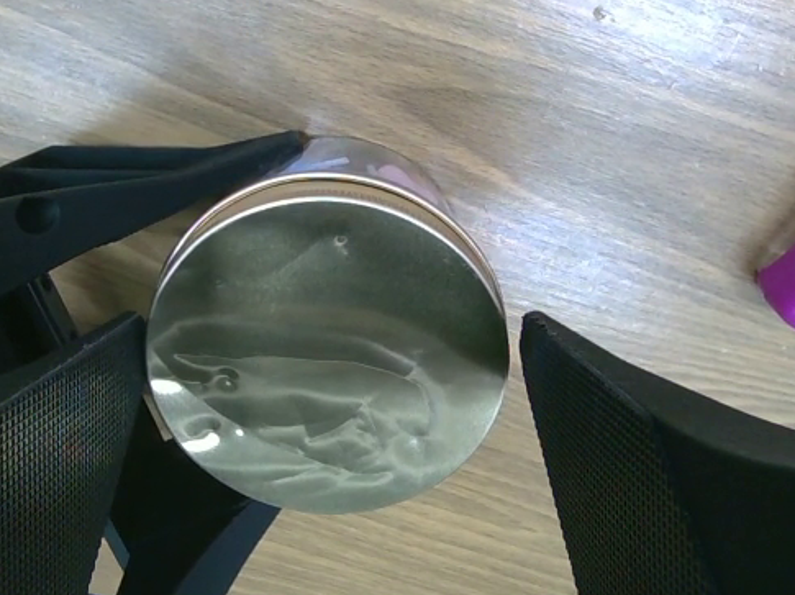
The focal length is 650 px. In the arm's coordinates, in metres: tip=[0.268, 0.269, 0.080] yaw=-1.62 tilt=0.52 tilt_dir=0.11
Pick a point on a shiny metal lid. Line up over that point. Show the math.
Shiny metal lid: pixel (327, 333)
Going straight down, the gripper lands at: (329, 327)
Gap right in the picture ≈ 0.001 m
Gap up in the picture ≈ 0.003 m
Picture right, in the arm's axes = (cos(yaw), sin(yaw)) = (cos(-1.62), sin(-1.62)) = (-0.049, -0.999)
Picture up, in the arm's axes = (-sin(yaw), cos(yaw)) = (0.999, -0.049)
Move = gap right * picture right + gap up * picture up = 0.001 * (-0.049, -0.999) + 0.003 * (0.999, -0.049) = (0.003, -0.001) m
Goal = tip + move = (0.268, 0.269) + (0.003, -0.001) = (0.271, 0.268) m
Distance to move = sqrt(0.003^2 + (-0.001)^2) = 0.003 m
Lined up before moving (within 0.02 m)? 0.003 < 0.02, so yes
